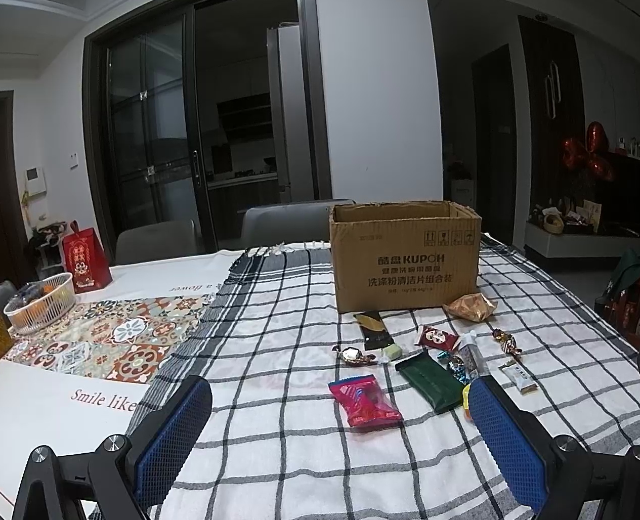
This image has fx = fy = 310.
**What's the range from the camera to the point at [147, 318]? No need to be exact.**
0.6 m

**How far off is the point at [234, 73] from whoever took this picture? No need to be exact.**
3.2 m

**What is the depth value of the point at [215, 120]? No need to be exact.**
3.5 m

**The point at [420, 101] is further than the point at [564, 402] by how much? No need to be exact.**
1.2 m

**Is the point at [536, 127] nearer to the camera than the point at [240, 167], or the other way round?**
the point at [536, 127]

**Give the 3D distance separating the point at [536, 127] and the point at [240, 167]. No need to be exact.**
3.4 m

